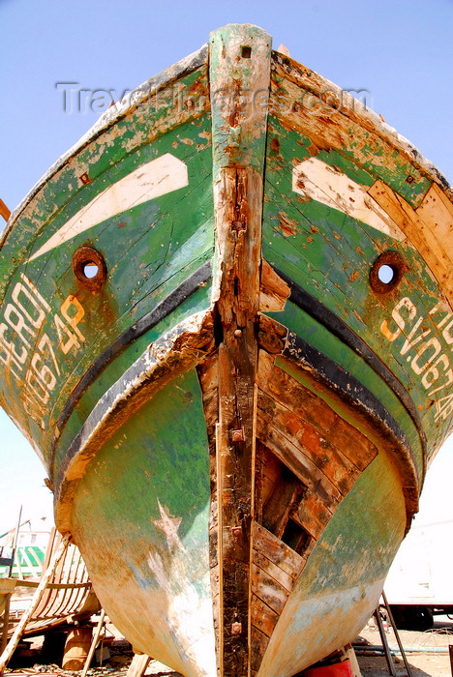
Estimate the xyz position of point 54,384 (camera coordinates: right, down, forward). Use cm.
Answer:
(-101, 27, 284)

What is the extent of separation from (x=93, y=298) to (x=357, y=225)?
1.43 metres

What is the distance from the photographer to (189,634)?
98.6 inches

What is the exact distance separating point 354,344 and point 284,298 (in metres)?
0.48

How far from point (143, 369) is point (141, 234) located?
699mm

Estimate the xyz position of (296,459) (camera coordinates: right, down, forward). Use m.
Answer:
(0.36, 0.62, 2.49)

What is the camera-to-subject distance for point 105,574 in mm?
3111

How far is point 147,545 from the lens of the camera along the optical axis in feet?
8.79

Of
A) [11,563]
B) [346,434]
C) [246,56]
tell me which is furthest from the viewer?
[11,563]

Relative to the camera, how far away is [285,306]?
7.65 ft

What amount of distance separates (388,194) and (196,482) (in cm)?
176

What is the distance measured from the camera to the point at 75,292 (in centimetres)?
260

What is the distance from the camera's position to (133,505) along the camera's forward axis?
2.70 meters

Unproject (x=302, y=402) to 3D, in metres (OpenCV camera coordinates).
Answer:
(0.39, 0.33, 2.46)

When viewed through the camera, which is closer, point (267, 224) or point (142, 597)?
point (267, 224)

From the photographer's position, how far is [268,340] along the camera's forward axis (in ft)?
7.29

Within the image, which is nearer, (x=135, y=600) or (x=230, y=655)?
(x=230, y=655)

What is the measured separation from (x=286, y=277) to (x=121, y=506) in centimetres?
159

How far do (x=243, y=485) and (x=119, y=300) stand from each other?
1.13 m

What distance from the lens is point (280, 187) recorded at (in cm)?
231

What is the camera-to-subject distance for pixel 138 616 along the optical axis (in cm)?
295

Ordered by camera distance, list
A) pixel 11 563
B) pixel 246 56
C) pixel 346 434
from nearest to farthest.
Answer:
pixel 246 56
pixel 346 434
pixel 11 563
